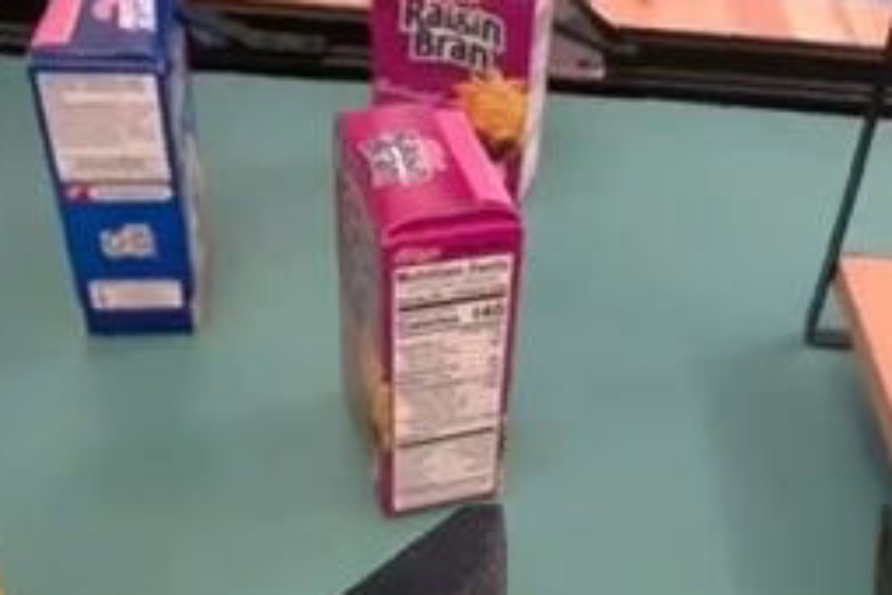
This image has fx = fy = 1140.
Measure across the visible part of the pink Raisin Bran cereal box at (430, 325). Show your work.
Physical size ≈ 13.3 cm
Edge pixels: (430, 110), (430, 505)
Apparent size = 505 - 110 = 395 px
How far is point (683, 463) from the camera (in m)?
0.436
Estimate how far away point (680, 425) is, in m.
0.451
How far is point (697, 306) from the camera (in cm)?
51.2
